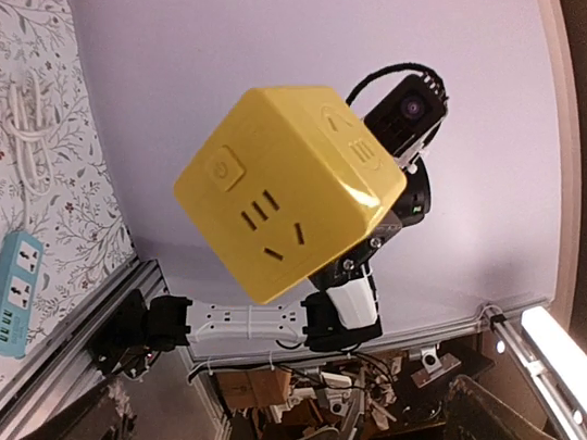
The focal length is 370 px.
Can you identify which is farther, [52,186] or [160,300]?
[160,300]

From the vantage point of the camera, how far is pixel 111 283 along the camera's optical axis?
0.61 m

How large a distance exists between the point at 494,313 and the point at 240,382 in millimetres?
669

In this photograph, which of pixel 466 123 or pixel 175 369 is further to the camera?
pixel 175 369

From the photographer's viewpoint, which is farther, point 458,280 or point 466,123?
point 458,280

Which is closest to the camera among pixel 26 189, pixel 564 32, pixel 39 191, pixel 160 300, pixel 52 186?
pixel 26 189

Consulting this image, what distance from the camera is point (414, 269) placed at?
2.500 ft

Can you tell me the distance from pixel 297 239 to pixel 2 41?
0.57m

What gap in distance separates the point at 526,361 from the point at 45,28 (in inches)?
41.66

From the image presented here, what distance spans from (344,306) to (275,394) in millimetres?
586

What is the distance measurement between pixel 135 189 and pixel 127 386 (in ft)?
1.32

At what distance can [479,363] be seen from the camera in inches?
27.47

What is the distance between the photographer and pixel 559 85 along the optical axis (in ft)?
5.62

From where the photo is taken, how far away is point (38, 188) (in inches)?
18.12

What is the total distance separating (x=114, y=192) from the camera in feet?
2.21

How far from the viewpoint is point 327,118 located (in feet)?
0.42

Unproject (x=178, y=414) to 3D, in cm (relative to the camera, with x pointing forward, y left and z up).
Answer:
(72.3, 25.3, -43.5)

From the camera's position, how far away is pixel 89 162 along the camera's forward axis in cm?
60.3

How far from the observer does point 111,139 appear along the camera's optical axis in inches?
27.99

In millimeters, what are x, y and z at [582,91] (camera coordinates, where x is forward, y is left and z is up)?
(1836, -1913, 833)

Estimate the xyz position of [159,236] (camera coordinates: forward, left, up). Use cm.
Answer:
(77.6, 29.4, -3.6)

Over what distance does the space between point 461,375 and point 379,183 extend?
75.1 cm

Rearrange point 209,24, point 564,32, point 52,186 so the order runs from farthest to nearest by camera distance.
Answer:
point 564,32 > point 209,24 > point 52,186
